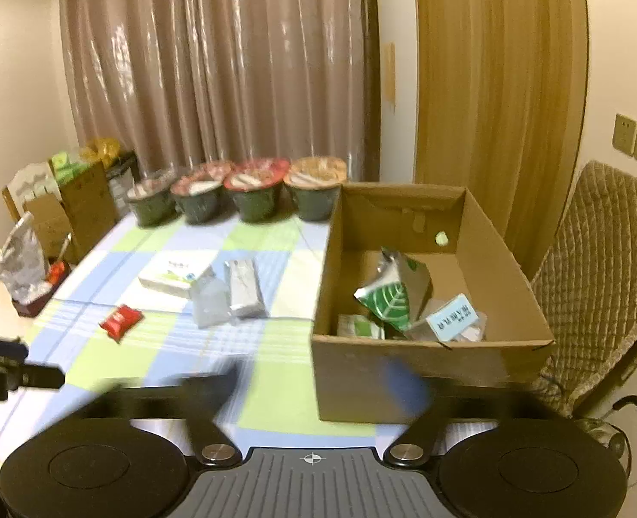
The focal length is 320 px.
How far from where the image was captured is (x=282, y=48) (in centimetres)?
132.2

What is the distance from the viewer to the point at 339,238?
479mm

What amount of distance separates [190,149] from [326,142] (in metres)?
0.712

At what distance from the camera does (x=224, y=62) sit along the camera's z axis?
4.462 feet

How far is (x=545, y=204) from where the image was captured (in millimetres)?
777

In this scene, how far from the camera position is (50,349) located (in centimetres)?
39.0

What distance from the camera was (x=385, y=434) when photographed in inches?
11.47

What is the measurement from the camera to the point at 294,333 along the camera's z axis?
1.392 feet

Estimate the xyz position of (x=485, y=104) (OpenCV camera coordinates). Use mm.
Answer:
(410, -386, 651)

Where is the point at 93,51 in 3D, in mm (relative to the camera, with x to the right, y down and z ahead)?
(-1295, -1255, 1245)

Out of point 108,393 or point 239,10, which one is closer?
point 108,393

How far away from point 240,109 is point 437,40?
115.7 cm

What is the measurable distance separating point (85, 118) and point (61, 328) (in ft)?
5.820

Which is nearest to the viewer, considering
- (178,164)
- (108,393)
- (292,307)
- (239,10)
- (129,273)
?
(108,393)

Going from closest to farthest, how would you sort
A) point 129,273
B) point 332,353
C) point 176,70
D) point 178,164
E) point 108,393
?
1. point 108,393
2. point 332,353
3. point 129,273
4. point 176,70
5. point 178,164

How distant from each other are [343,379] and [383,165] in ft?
4.182

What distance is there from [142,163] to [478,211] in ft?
5.831

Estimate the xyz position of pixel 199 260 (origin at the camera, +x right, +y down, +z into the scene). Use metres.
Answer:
(-0.226, 0.002, 0.584)

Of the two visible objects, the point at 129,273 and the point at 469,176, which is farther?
the point at 469,176

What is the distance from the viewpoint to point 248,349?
404 mm

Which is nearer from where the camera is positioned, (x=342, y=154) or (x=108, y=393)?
(x=108, y=393)

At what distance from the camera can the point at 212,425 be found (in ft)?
0.210

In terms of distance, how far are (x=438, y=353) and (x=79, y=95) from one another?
2.243m
